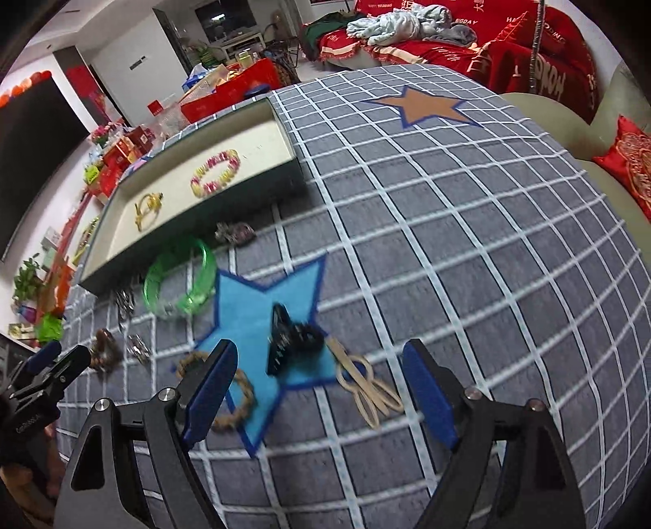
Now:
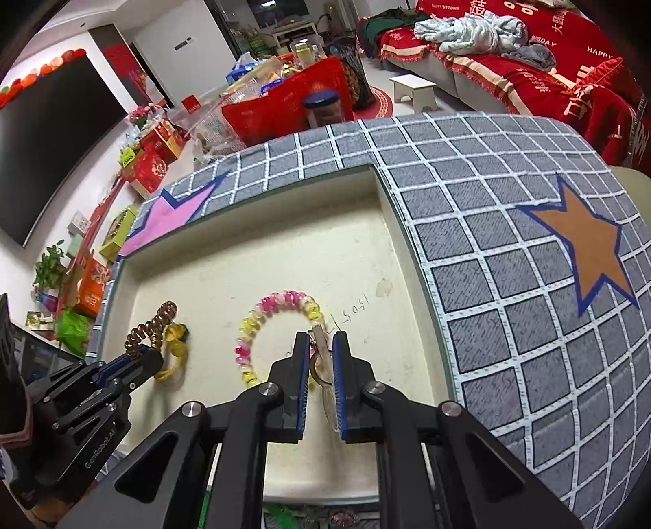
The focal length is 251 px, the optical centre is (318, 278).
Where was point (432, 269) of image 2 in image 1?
[298, 130]
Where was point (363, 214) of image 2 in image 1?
[264, 123]
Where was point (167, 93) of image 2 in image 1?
[124, 113]
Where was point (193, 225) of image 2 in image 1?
[170, 147]
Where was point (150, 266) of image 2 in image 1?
[137, 185]
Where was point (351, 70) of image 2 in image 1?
[283, 68]
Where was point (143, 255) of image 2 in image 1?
[133, 177]
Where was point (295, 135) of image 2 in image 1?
[233, 106]
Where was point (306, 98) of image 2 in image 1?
[246, 92]
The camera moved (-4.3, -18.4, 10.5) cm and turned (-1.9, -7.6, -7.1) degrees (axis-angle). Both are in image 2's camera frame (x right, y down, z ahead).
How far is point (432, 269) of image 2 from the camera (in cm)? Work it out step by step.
Same point in image 1: (298, 130)
Lens distortion: too large to triangulate
Estimated depth ≈ 15.7 cm
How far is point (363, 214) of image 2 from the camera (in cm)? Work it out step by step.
Same point in image 1: (264, 123)
Lens distortion: too large to triangulate
Estimated depth ≈ 19.3 cm
